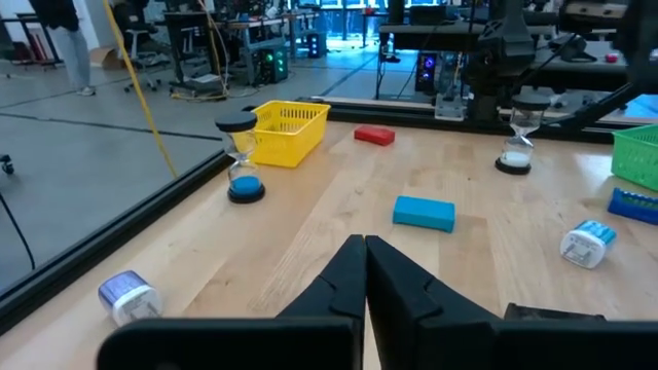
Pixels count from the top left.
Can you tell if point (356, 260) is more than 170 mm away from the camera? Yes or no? no
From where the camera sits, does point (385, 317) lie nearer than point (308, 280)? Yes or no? yes
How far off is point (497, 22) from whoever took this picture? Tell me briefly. From where the picture was taken, point (497, 22) is about 531 mm away.
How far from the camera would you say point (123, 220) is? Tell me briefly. Relative to the camera, point (123, 220) sits at a depth of 337 mm.
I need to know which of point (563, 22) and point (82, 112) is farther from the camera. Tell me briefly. Of point (563, 22) and point (82, 112), the one sitting further away is point (82, 112).
